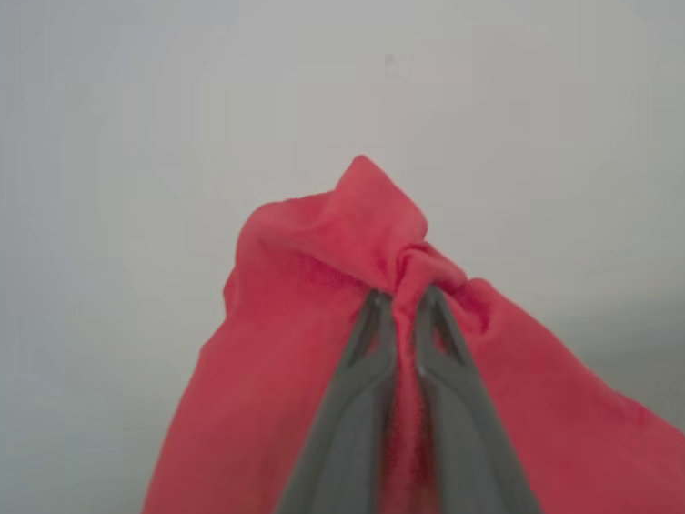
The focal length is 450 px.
The spot at x=670, y=105 — depth?
About 14.1 inches
Out of the spot at x=176, y=127 and the spot at x=645, y=59, which is closer in?
The spot at x=645, y=59
Camera distance of the spot at x=336, y=79?
About 15.0 inches
How much distance separates the camera from the spot at x=512, y=157?
About 16.0 inches
Could you estimate how far the spot at x=679, y=92 is from the camera?
About 13.7 inches
Any idea how far the spot at x=512, y=157 is from the spot at x=176, y=127?
About 12.5 inches
